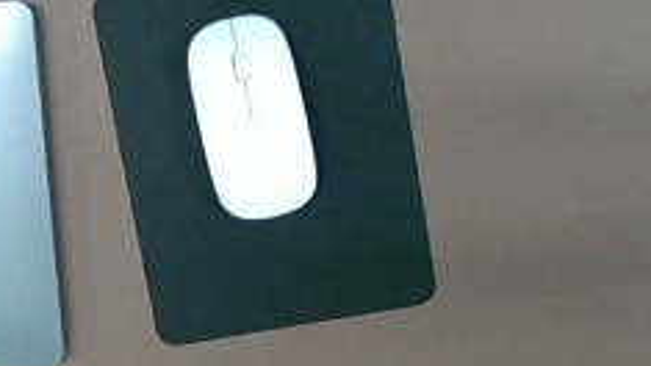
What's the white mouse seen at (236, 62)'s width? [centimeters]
~5.7 centimeters.
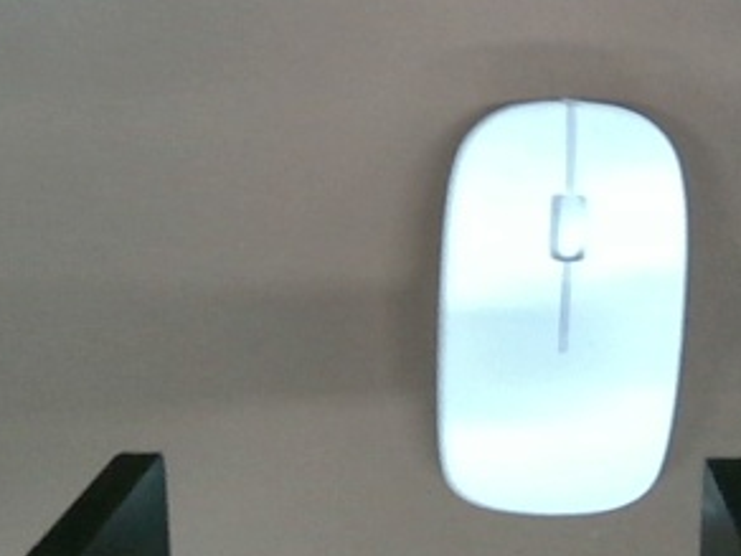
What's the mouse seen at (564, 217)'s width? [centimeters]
~5.7 centimeters.
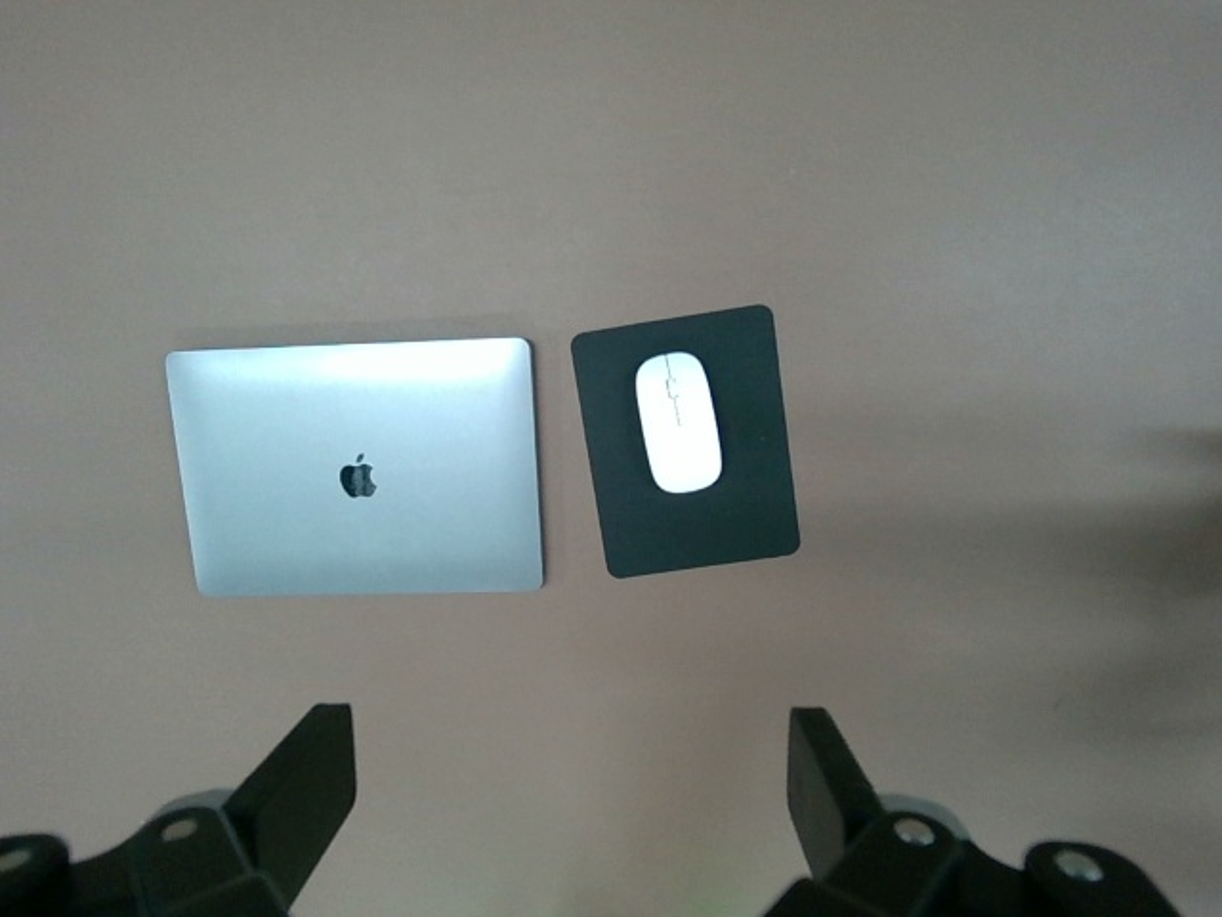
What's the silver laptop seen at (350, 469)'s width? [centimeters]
~20.9 centimeters.
